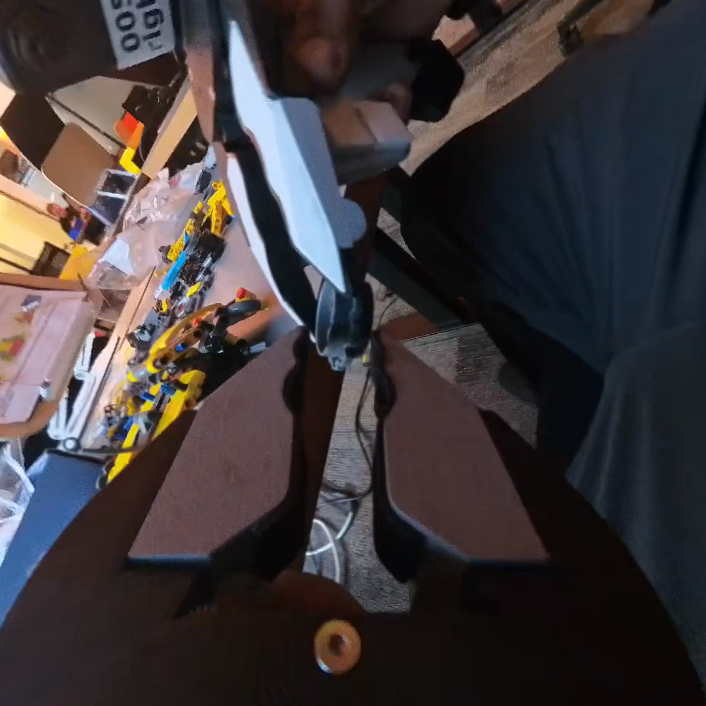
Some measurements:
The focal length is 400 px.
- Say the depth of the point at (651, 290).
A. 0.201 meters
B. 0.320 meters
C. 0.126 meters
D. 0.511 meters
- A. 0.201 meters
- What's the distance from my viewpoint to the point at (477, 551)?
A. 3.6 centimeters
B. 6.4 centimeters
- B. 6.4 centimeters
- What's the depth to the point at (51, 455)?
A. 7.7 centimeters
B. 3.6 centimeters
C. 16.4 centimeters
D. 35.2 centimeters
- D. 35.2 centimeters
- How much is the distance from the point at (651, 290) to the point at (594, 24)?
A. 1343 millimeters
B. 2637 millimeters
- A. 1343 millimeters
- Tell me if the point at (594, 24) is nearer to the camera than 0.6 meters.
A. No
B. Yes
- A. No
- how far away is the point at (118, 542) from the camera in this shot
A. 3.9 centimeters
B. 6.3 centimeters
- B. 6.3 centimeters
